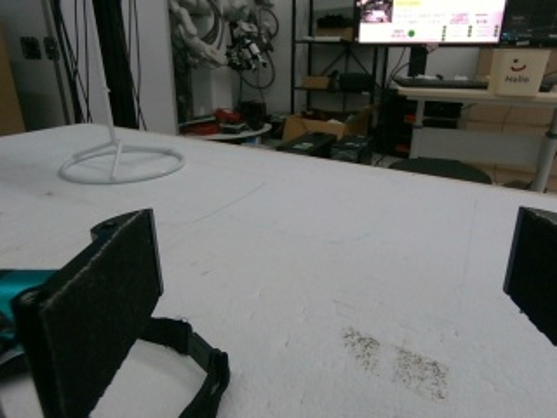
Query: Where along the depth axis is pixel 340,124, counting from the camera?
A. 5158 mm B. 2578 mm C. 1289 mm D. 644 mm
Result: B
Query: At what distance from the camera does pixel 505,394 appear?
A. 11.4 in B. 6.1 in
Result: B
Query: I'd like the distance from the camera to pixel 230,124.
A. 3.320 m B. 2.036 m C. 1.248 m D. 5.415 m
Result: A
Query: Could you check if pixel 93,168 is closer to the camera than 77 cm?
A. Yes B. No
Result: A
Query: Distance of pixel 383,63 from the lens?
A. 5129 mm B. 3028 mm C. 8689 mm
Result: B
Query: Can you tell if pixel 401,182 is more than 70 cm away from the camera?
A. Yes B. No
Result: B
